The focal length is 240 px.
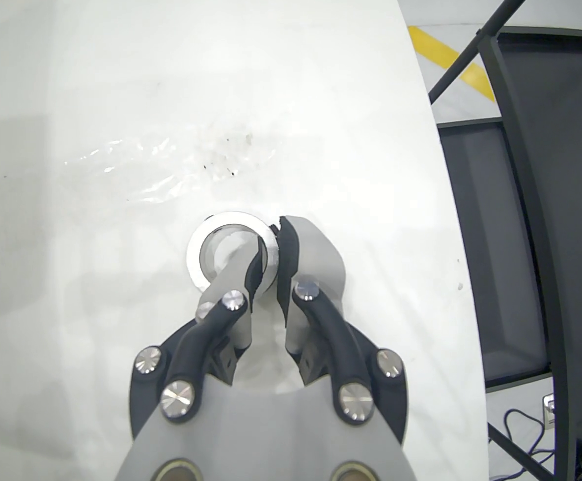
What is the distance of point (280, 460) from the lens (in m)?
0.049

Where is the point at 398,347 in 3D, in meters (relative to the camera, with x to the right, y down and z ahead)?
(0.061, 0.061, 0.135)

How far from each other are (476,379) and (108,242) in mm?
235

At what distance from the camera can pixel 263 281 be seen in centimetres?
12.7

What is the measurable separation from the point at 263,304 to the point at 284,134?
0.331ft

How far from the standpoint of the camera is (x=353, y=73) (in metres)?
0.142

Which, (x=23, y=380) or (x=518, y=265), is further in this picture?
(x=518, y=265)

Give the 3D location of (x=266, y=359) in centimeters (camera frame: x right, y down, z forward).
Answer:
(-1.5, 6.8, 13.3)

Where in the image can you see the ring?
(193, 257)

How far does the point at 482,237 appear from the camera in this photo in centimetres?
70.8

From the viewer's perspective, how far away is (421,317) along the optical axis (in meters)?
0.137

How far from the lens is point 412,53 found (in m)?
0.145

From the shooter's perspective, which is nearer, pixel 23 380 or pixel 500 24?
pixel 23 380

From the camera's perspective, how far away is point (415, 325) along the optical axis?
0.136 meters

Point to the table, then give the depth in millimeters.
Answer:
(166, 86), 139 millimeters

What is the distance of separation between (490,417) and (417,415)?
0.943 metres

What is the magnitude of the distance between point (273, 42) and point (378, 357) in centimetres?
17.9

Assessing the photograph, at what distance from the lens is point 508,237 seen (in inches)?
27.67

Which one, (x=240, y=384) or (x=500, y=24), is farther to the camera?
(x=500, y=24)
